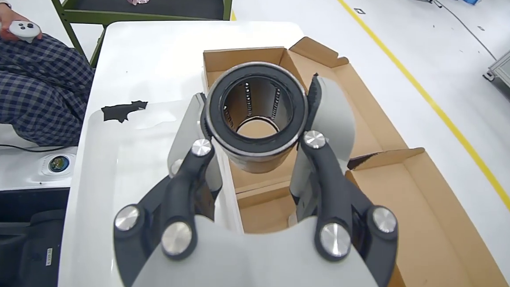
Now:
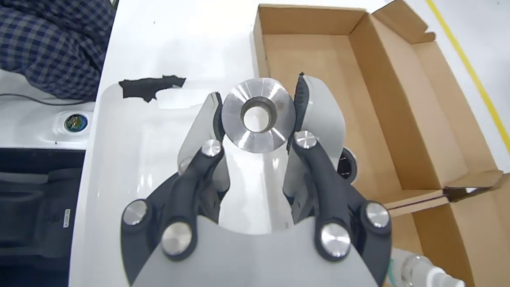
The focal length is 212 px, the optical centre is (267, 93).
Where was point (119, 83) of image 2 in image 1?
[101, 109]
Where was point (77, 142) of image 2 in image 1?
[60, 180]
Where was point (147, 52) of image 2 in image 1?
[121, 93]
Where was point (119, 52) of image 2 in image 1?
[99, 95]
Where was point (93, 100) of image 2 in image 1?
[73, 145]
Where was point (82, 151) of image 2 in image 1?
[65, 189]
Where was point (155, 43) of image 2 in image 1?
[127, 86]
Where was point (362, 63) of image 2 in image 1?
hidden
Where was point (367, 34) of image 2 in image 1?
[288, 63]
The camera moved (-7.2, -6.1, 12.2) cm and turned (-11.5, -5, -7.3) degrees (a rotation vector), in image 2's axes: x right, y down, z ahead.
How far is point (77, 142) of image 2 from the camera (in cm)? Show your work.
Match in image 1: (60, 180)
Lens distortion: too large to triangulate
Depth ≈ 46.1 cm
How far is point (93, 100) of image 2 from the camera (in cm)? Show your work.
Match in image 1: (73, 145)
Lens distortion: too large to triangulate
Depth ≈ 55.1 cm
